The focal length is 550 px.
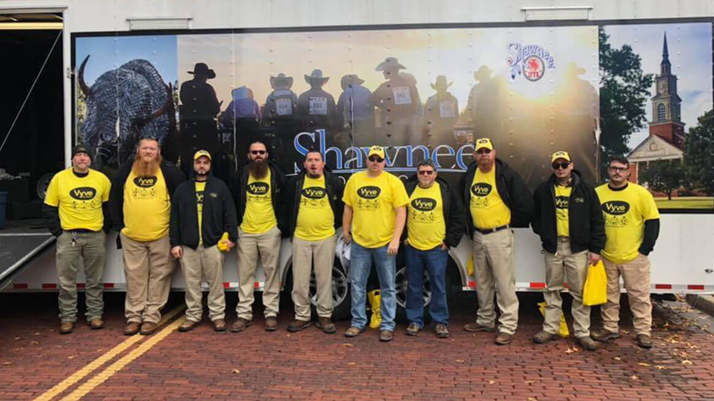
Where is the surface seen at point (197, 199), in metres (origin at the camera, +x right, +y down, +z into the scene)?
(-1.58, -0.01, 5.39)

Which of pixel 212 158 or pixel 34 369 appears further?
pixel 212 158

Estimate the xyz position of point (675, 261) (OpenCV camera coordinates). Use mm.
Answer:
(3048, 587, 5234)

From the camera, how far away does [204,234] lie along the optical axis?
5.40 meters

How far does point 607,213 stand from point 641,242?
0.40 meters

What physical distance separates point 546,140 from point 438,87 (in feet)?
3.81

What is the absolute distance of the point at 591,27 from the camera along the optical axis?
5.24m

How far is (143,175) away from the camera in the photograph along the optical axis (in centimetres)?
541

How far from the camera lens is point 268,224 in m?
5.50

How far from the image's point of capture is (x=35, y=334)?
560cm

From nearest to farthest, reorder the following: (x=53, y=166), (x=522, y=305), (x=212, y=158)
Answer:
(x=212, y=158), (x=522, y=305), (x=53, y=166)

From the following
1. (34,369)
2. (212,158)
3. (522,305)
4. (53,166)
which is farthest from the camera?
(53,166)

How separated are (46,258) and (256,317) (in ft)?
7.46

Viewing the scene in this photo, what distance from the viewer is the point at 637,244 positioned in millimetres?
5062

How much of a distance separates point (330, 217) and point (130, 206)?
77.9 inches

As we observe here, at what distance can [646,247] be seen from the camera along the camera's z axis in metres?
4.98

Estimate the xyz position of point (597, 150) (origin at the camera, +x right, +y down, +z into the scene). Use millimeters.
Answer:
(2305, -481, 5227)

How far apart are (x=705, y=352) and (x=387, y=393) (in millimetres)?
3104

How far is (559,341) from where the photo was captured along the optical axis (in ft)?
17.3

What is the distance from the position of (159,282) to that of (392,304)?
2394mm

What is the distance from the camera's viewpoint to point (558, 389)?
418cm

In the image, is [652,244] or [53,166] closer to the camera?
[652,244]

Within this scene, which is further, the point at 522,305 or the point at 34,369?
the point at 522,305
